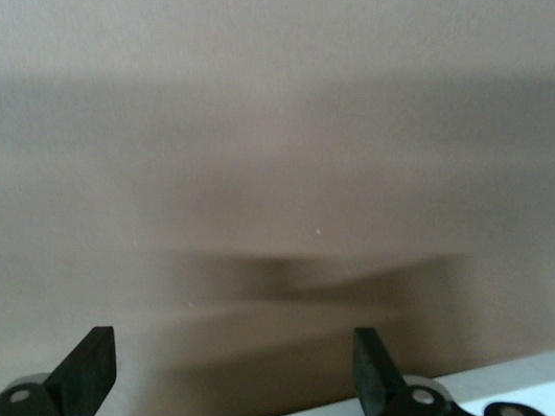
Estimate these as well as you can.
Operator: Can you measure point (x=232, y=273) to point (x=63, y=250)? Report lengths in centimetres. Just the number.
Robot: 8.9
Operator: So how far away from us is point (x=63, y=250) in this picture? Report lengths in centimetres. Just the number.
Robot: 20.5
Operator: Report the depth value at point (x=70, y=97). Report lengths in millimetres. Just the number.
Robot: 175
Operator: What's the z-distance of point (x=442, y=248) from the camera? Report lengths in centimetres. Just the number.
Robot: 20.9
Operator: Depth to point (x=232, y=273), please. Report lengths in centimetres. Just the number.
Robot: 21.3
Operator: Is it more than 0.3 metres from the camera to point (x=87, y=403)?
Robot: No
